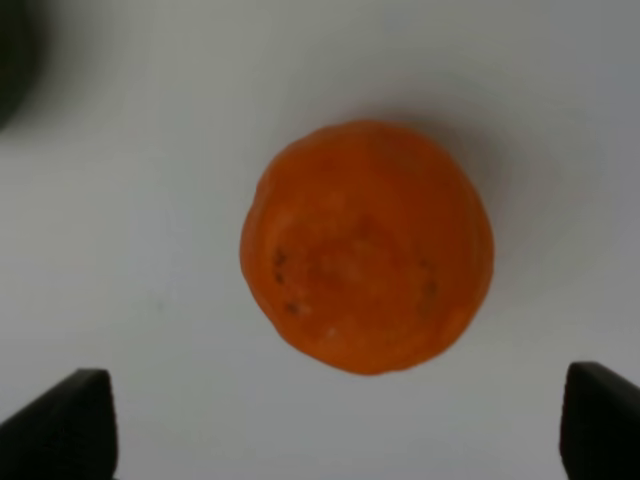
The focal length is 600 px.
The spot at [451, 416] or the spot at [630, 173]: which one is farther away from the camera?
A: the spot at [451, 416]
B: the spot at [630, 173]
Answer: A
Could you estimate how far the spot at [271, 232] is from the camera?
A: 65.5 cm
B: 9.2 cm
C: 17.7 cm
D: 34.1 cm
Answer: C
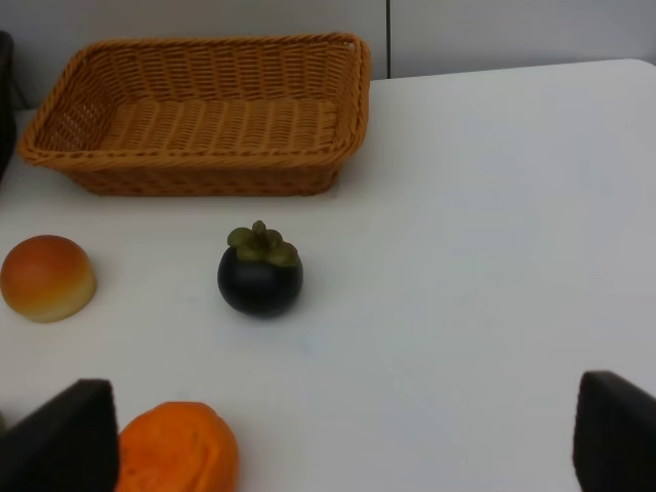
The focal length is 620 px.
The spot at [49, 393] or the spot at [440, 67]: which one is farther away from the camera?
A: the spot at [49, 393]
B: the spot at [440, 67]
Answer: B
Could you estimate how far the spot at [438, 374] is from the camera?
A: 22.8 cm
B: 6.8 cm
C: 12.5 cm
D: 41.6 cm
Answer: D
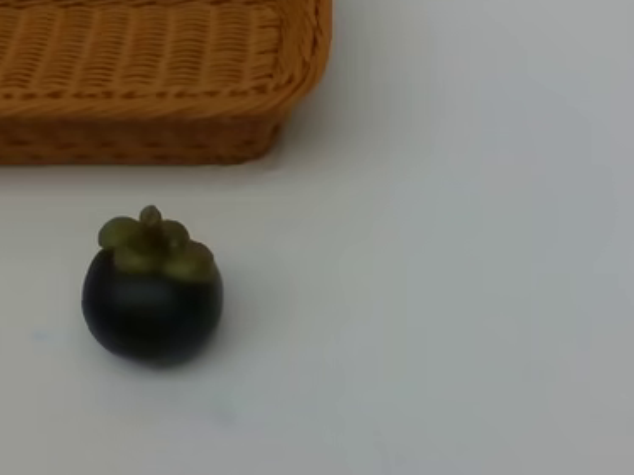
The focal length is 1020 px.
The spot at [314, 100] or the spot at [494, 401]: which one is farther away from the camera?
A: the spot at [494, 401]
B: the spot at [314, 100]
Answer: B
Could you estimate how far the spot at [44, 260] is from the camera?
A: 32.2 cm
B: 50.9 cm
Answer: B
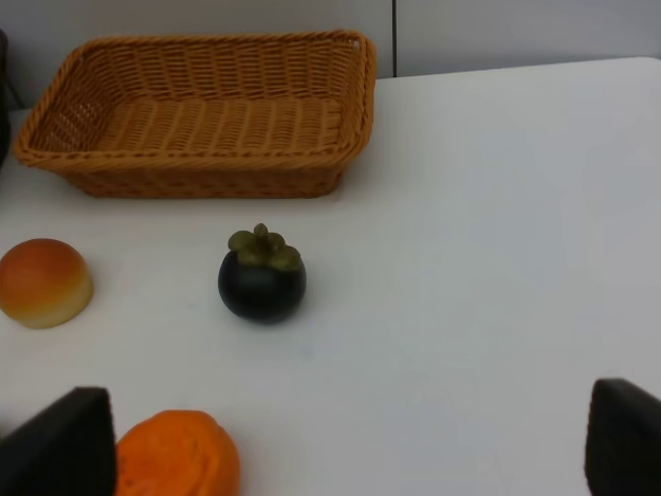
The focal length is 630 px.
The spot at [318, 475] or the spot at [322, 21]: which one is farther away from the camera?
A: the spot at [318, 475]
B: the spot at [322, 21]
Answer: B
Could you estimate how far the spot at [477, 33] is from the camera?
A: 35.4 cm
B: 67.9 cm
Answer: B
